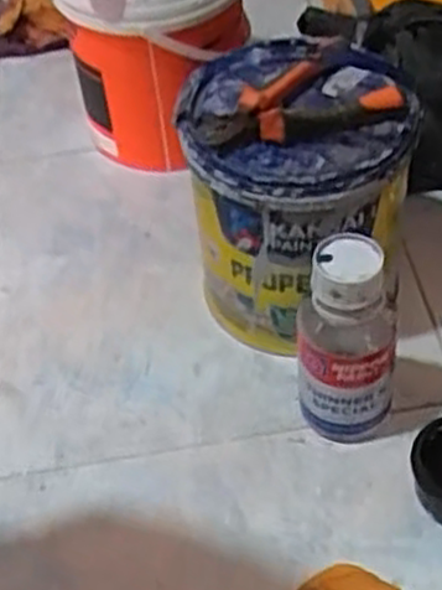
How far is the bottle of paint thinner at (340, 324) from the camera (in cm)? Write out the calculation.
Edges: (346, 232), (346, 442)
True size ≈ 15.8 cm
Apparent size = 442 - 232 = 210 px
Focal length ≈ 910 px
Distance = focal length × true size / apparent size = 910 × 15.8 / 210 = 68.5 cm
